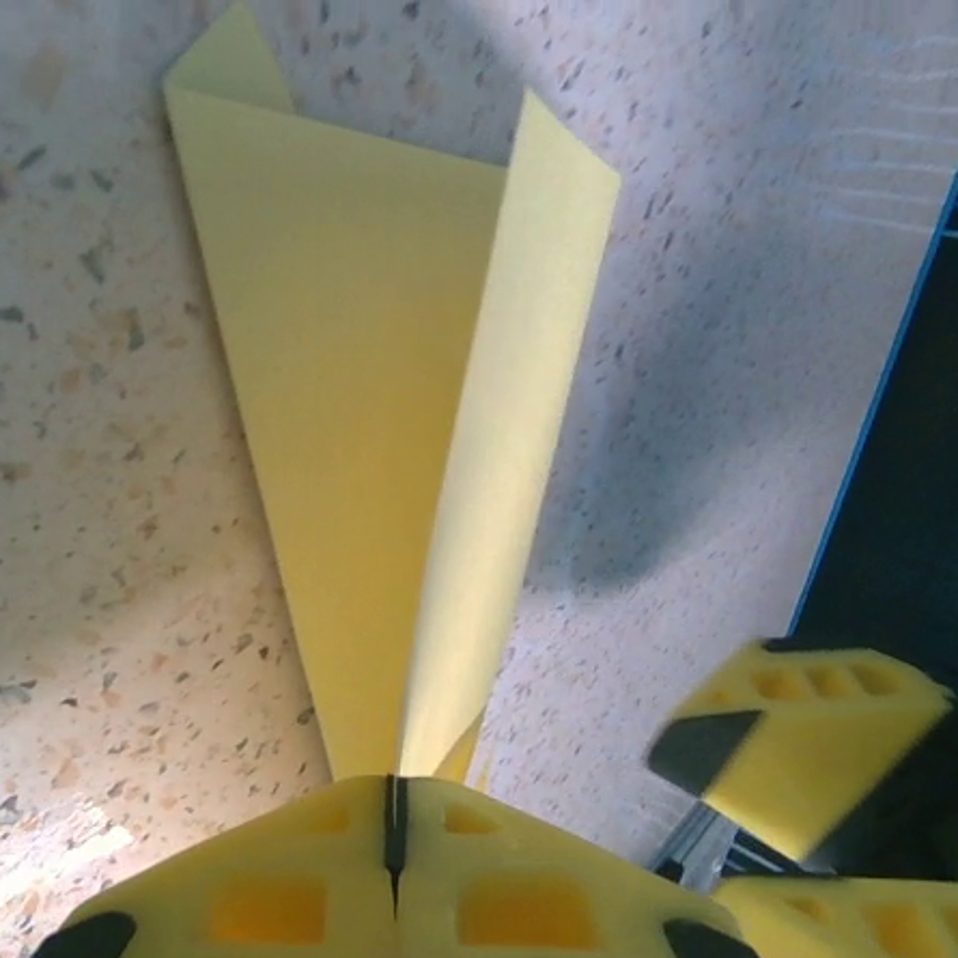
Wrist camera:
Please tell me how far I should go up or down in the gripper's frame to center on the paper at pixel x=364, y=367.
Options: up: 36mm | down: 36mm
up: 36mm
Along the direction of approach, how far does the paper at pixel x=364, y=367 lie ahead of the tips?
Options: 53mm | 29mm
53mm
